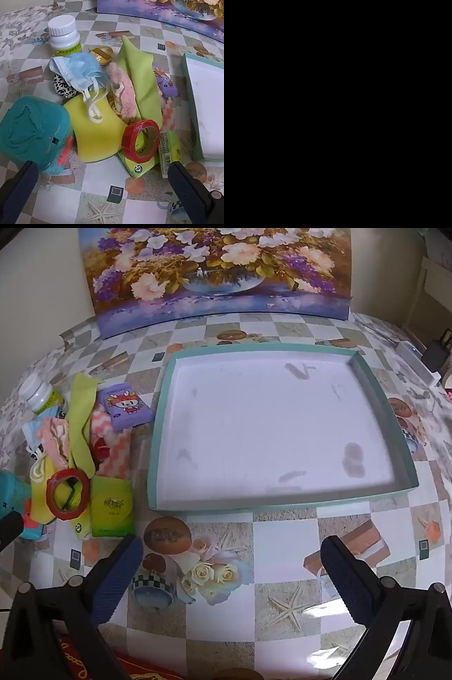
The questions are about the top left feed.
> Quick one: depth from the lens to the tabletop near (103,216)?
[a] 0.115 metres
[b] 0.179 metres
[b]
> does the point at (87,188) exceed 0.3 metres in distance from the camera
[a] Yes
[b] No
[b]
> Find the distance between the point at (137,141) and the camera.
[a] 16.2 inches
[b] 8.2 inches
[b]
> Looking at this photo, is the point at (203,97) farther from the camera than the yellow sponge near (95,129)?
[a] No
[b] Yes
[b]
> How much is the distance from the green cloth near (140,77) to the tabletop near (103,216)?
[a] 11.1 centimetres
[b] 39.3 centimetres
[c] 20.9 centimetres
[c]
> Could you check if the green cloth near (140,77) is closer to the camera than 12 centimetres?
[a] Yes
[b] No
[b]
